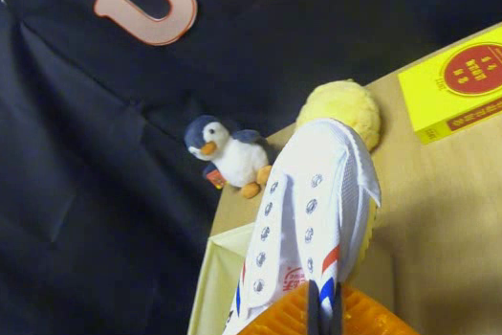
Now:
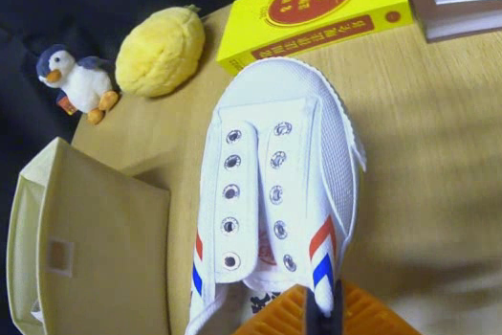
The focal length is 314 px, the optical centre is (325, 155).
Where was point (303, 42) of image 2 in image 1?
[490, 109]
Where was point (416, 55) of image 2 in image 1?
out of view
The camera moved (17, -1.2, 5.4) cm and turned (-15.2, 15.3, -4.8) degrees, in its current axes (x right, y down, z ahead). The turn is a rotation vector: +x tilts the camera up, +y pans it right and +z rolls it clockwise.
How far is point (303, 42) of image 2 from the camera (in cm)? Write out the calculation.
Match in image 1: (490, 109)
Lens distortion: too large to triangulate
Depth by eye: about 37.5 cm
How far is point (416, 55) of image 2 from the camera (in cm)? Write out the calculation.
Match in image 1: out of view, so can't triangulate
Depth by eye: about 32.1 cm
